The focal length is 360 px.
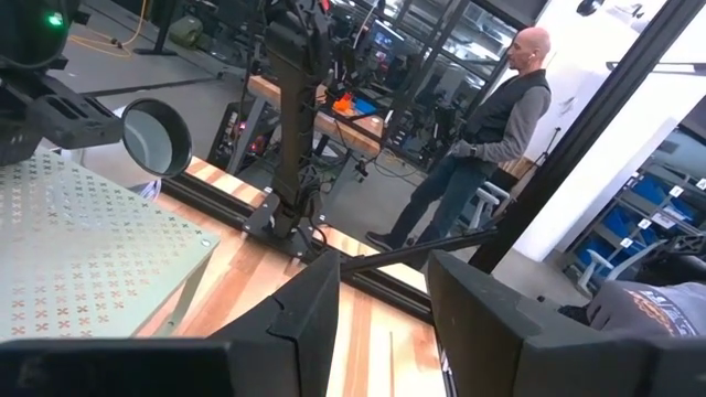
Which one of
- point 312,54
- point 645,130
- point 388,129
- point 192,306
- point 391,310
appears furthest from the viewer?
point 645,130

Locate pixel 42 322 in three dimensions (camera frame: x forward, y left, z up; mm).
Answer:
(238, 211, -81)

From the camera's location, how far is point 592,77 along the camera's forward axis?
4.028 meters

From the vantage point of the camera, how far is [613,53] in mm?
3900

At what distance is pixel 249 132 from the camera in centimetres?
212.1

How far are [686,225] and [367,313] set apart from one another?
459.6 centimetres

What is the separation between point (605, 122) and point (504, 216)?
0.208 metres

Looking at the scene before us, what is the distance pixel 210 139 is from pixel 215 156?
311 millimetres

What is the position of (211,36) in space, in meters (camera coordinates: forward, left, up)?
(4.319, 1.757, 2.010)

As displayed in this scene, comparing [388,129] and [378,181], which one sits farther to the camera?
[378,181]

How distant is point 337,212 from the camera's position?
296.6 centimetres

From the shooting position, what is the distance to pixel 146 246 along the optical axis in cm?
33.8

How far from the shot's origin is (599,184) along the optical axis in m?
3.836

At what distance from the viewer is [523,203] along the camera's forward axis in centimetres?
60.7

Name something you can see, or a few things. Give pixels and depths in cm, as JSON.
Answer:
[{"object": "person", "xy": [498, 131], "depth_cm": 216.1}]

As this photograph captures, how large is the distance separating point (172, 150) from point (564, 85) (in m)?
4.665

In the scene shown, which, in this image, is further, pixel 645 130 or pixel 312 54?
pixel 645 130

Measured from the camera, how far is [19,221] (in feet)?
0.964
